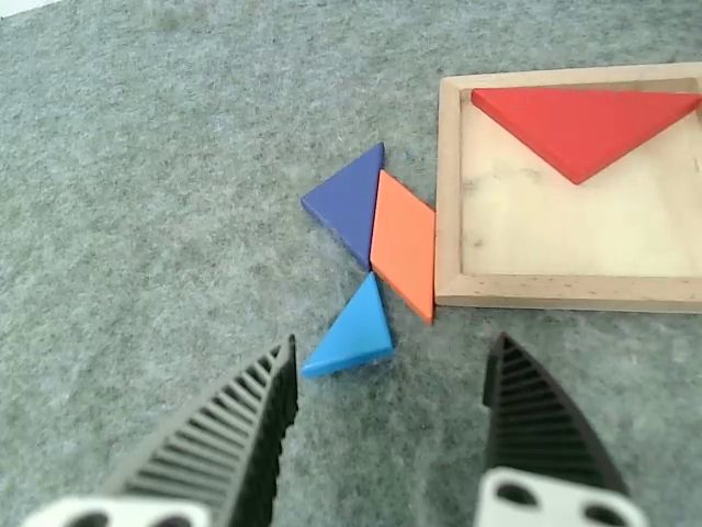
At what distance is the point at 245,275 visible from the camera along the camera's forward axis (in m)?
0.21

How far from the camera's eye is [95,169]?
0.26 m

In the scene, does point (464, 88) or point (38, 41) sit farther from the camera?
point (38, 41)

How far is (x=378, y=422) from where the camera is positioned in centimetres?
17.3

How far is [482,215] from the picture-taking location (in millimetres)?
206

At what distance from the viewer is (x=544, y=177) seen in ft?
0.69

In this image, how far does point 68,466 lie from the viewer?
0.606 feet

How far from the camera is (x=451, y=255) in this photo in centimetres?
19.5

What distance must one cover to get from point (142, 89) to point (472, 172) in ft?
0.65

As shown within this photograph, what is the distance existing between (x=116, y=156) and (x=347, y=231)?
0.461 ft

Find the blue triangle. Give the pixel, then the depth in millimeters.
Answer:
(351, 333), 180 millimeters

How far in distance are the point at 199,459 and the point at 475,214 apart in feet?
0.51

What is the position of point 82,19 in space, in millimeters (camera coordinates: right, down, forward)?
(-182, -168, 339)

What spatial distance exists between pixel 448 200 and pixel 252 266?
87 millimetres

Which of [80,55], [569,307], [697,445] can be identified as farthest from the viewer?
[80,55]

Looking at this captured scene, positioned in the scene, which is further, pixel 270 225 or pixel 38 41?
pixel 38 41

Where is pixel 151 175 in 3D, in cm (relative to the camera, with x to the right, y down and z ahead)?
(-10.0, -4.6, 25.2)

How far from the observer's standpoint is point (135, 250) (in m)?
0.23
